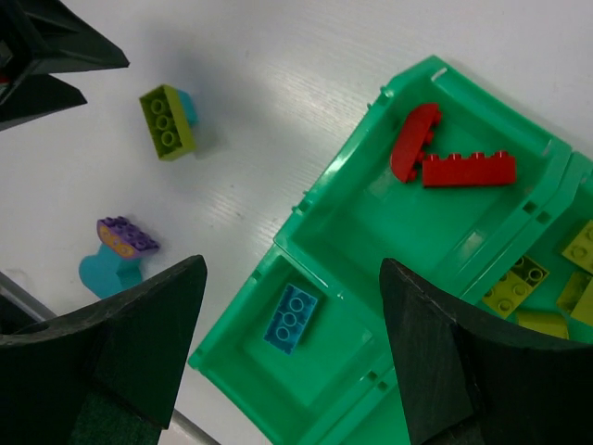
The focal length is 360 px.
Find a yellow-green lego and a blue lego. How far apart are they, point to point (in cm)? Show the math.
Yellow-green lego: pixel (550, 324), depth ≈ 26.6 cm
Blue lego: pixel (293, 312), depth ≈ 33.8 cm
Difference in the image plane ≈ 19.2 cm
Depth difference = 33.8 - 26.6 = 7.2 cm
Total distance = √(difference in the image plane² + depth difference²) = √(19.2² + 7.2²) = 20.5 cm
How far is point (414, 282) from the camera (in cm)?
11.2
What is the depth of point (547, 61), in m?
0.274
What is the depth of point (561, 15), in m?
0.269
